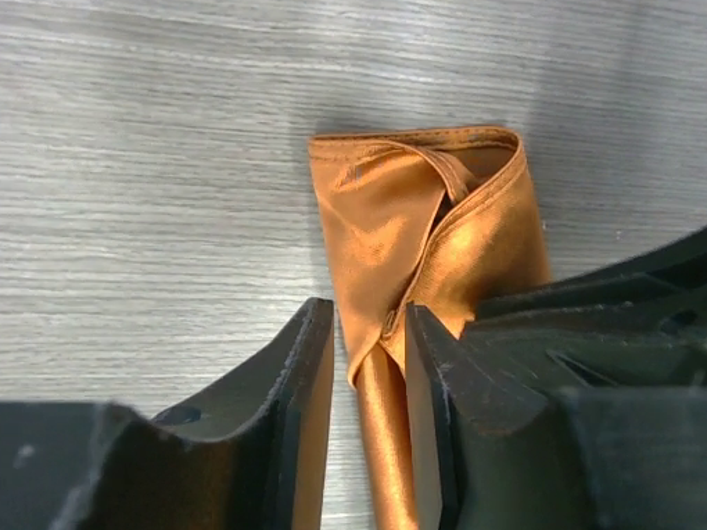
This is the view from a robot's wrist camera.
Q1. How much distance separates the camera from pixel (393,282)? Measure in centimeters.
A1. 18.1 centimeters

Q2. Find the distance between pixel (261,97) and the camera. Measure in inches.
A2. 7.1 inches

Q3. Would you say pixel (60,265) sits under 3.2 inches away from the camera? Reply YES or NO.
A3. NO

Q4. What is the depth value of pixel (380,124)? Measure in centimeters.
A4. 18.9 centimeters

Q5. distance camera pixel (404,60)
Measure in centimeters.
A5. 18.2 centimeters

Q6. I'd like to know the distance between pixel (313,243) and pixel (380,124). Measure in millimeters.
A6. 49 millimeters

